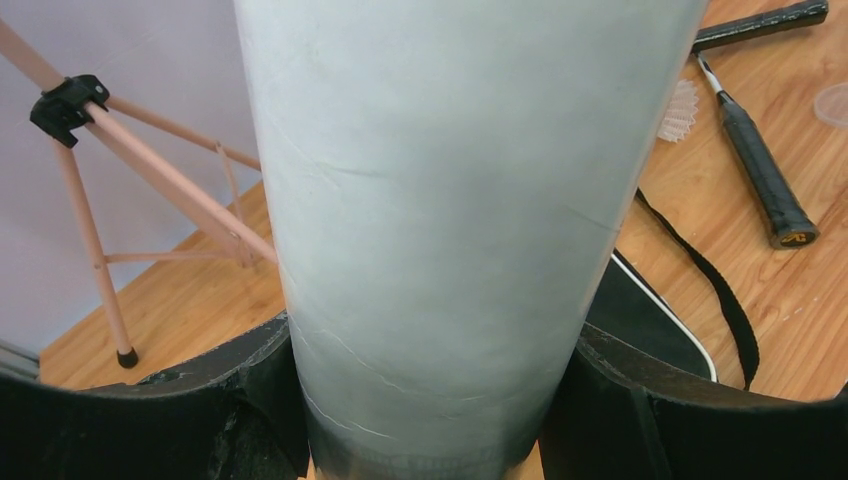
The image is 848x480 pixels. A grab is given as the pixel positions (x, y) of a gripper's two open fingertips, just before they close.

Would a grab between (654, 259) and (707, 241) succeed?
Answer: No

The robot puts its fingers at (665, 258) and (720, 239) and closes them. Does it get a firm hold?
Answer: No

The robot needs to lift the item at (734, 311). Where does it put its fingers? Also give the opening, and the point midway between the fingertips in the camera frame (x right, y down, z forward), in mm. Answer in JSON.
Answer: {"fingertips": [[707, 301], [745, 294]], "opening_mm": 28, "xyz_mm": [236, 43, 343]}

